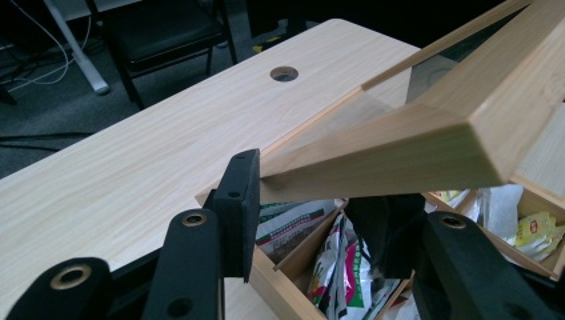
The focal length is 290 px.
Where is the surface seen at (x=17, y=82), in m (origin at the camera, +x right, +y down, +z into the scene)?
(-1.472, -0.435, 1.599)

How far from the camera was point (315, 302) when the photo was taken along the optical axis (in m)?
0.198

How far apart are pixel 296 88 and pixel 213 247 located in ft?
1.441

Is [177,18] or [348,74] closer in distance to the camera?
[348,74]

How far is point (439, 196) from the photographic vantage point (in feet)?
0.858

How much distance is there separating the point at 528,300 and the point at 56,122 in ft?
5.760

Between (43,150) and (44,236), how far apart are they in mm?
1242

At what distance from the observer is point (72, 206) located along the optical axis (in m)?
0.332

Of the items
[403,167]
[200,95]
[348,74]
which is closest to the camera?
[403,167]

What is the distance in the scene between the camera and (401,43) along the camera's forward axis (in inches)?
22.44

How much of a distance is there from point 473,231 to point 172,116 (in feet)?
1.412

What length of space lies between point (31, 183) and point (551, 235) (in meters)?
0.542

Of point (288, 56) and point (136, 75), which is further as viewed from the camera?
point (136, 75)

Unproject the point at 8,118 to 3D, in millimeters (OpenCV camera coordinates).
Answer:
(-1334, -205, 1399)

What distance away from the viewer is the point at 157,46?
1006 millimetres

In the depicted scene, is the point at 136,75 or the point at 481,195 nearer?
the point at 481,195

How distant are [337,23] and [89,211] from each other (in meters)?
0.584

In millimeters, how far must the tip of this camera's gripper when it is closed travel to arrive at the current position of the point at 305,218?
123

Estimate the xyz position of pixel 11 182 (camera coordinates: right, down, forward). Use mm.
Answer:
(-337, 27, 357)

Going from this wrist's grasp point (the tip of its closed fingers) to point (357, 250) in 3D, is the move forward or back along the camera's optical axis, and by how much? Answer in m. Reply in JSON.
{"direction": "forward", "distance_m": 0.104}

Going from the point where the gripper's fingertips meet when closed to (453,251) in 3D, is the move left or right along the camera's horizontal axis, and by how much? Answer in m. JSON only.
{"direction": "right", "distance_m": 0.027}

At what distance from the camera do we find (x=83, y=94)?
4.981 ft

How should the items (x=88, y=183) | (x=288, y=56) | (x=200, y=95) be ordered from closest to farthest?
1. (x=88, y=183)
2. (x=200, y=95)
3. (x=288, y=56)

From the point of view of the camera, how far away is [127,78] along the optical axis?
1.043 m

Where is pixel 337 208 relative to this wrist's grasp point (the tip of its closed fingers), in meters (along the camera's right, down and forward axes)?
(0.036, 0.033, 0.125)

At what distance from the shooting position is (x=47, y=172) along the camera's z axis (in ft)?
1.200

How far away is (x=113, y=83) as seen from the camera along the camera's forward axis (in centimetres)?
157.4
